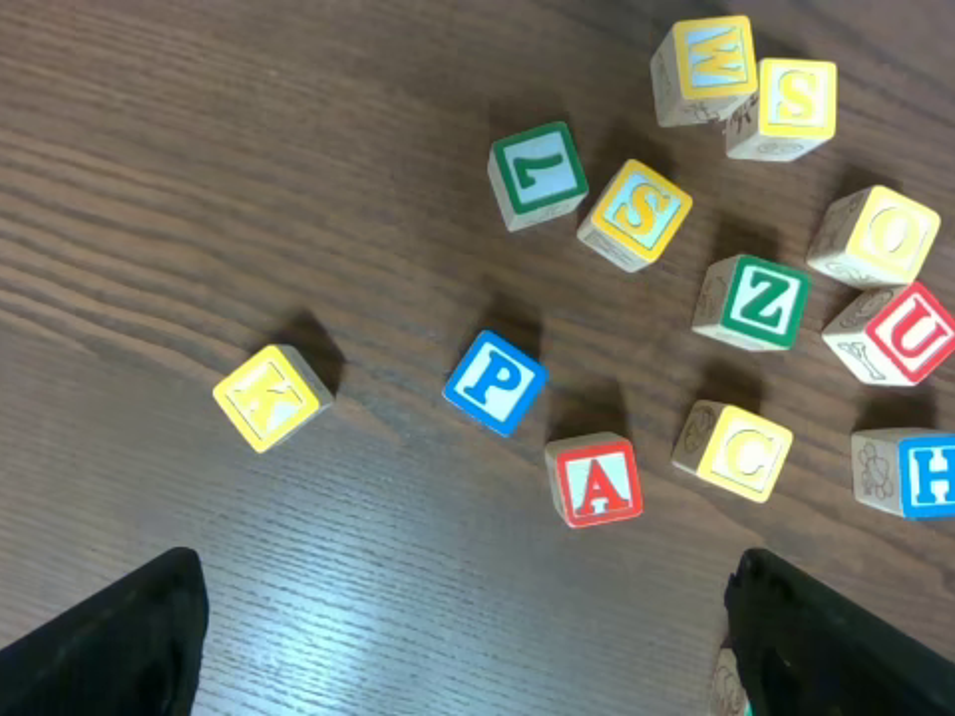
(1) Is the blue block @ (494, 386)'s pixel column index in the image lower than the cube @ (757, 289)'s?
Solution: Yes
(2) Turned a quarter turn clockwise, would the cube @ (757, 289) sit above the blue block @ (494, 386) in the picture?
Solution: No
